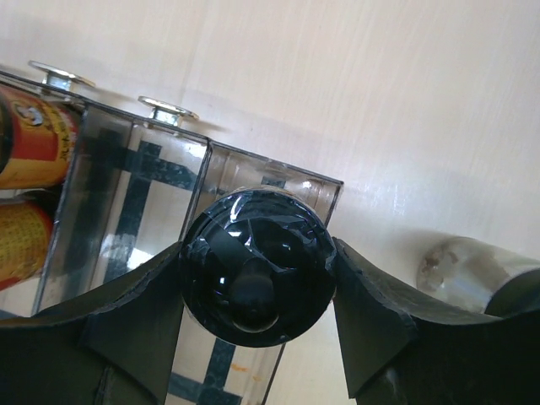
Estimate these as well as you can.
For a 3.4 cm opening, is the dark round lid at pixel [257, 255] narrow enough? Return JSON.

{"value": false}

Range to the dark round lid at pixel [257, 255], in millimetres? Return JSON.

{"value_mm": 122}

